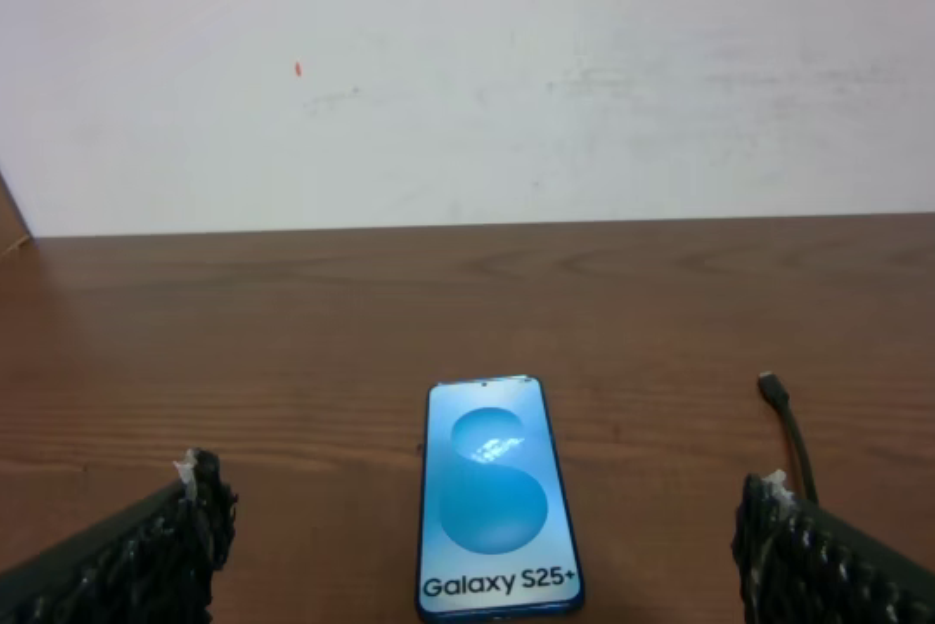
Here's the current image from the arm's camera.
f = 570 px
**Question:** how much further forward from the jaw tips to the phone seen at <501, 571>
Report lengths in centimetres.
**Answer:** 10.7 cm ahead.

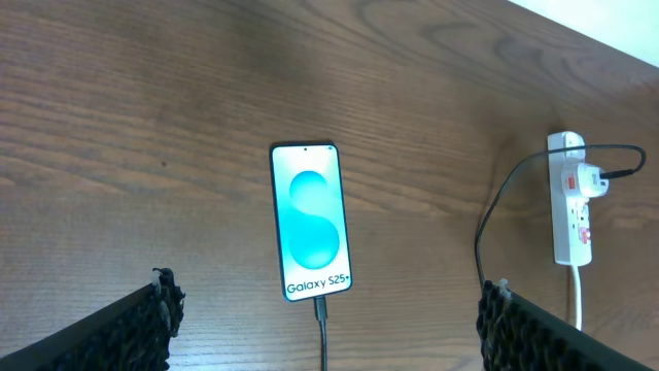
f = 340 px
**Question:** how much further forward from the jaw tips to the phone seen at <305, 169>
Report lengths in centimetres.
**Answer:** 24.9 cm ahead.

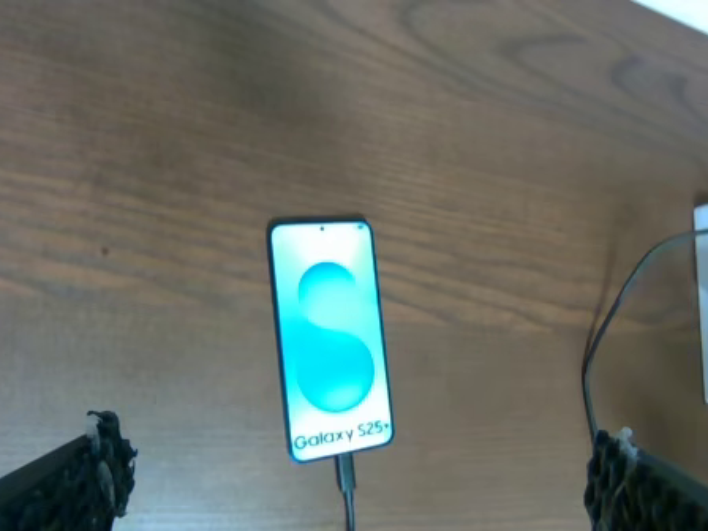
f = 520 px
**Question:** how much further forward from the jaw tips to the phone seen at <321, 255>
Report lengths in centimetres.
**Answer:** 25.0 cm ahead.

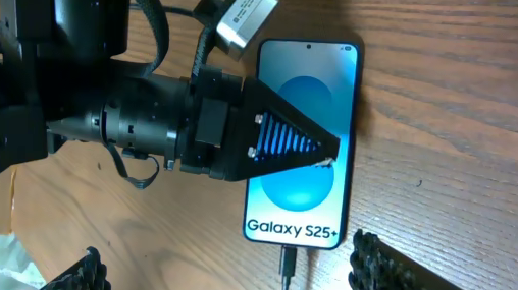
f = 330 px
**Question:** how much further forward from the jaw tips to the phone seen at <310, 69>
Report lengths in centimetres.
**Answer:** 18.3 cm ahead.

